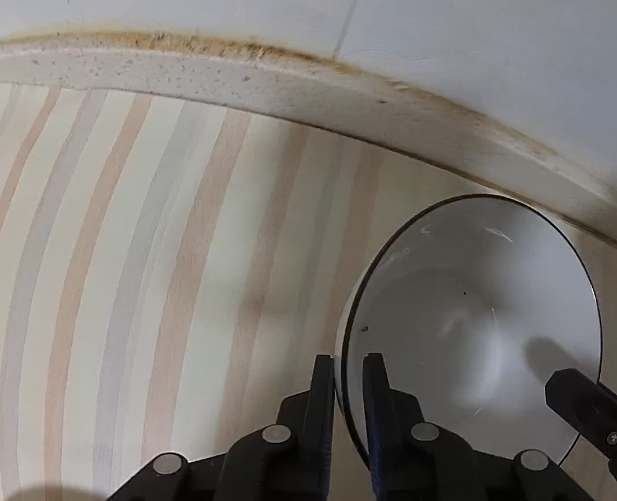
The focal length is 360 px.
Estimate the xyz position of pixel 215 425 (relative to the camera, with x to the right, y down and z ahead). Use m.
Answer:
(-0.050, 0.090, 0.164)

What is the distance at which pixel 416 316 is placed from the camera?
0.531 ft

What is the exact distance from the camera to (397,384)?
0.15m

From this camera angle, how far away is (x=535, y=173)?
0.21 metres

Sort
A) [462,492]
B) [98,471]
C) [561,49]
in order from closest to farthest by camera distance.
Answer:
[462,492]
[561,49]
[98,471]

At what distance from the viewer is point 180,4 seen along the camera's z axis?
6.00 inches

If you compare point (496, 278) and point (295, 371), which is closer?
point (496, 278)

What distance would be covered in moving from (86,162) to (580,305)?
27.9 centimetres

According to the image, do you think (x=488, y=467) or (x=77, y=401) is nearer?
(x=488, y=467)

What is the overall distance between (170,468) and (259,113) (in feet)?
0.64

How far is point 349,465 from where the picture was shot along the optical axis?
0.17 m

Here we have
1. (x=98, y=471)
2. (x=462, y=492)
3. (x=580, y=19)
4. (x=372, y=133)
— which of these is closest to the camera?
(x=462, y=492)

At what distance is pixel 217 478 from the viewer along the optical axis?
0.217 feet

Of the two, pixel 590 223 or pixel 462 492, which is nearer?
pixel 462 492

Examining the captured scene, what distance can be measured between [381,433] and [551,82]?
19.4cm

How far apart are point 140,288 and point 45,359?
0.253 ft

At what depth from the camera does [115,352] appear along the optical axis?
0.542ft

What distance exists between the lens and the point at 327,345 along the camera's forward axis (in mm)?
182

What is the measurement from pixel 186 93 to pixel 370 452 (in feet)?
0.73

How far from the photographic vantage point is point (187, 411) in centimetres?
16.4

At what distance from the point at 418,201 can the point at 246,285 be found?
0.376ft

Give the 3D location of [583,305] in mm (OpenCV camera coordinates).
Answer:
(120, 23, 121)

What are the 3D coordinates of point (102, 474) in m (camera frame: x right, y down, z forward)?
(-0.121, 0.122, 0.146)
